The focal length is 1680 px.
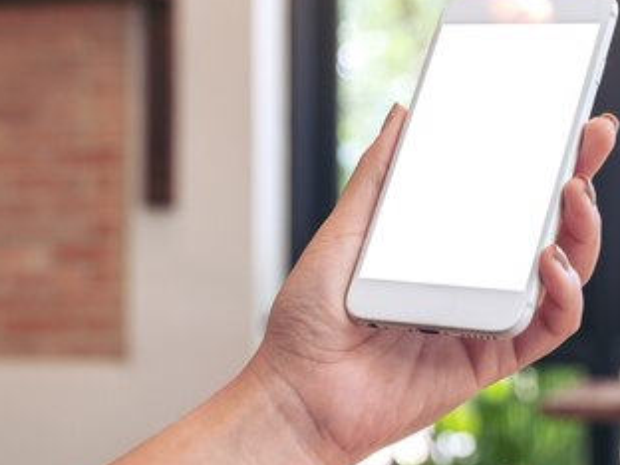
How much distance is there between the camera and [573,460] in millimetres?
3858

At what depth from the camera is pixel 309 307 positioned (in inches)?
40.4

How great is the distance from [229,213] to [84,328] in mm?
444

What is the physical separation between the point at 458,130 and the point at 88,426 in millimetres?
2815

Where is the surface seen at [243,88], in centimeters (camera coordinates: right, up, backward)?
(-15, 32, -375)

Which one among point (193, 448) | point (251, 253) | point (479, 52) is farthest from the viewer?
point (251, 253)

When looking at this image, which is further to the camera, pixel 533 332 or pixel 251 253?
pixel 251 253

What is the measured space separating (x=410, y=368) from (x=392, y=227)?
0.33 feet

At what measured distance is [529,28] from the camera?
1.19 m

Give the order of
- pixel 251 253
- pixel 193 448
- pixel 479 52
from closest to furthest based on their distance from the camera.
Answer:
pixel 193 448, pixel 479 52, pixel 251 253

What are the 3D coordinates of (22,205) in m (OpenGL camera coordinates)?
(-0.67, 0.06, -3.90)

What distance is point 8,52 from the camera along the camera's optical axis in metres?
3.93

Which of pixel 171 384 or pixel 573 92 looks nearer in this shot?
pixel 573 92

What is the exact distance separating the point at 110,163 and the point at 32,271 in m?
0.31

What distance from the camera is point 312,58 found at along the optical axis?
4006mm

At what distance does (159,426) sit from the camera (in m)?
3.80

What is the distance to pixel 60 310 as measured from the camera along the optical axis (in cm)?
387

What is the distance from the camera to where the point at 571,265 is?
1.02m

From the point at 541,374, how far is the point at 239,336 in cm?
72

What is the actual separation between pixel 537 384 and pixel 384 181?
2.87 meters

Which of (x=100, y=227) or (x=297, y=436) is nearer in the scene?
(x=297, y=436)

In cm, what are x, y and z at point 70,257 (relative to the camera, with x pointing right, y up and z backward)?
(-55, -6, -387)

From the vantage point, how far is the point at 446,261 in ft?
3.51
